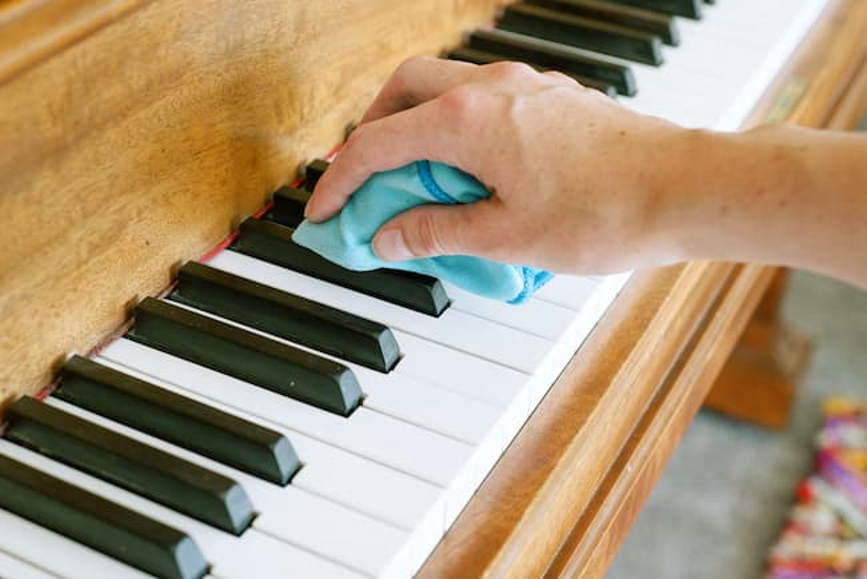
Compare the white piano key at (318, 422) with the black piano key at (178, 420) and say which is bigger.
the white piano key
